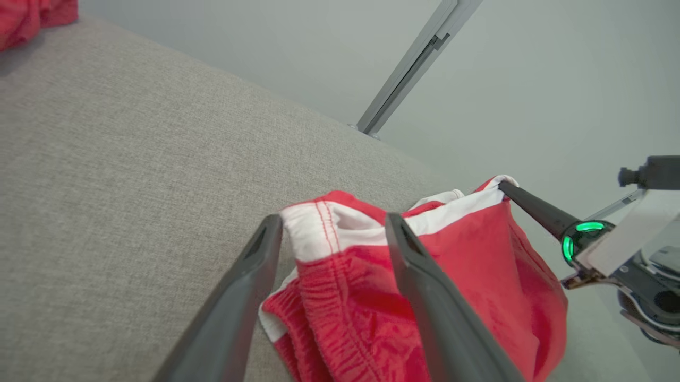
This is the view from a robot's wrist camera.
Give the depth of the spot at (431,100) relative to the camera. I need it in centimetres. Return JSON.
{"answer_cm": 61.8}

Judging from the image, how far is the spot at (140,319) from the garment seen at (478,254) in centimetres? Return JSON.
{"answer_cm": 23.0}

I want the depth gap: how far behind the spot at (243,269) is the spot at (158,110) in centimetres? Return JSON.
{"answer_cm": 10.6}

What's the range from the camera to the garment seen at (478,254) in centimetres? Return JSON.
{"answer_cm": 22.0}

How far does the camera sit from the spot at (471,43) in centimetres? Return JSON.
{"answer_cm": 52.6}

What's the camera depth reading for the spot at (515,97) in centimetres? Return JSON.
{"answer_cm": 61.2}

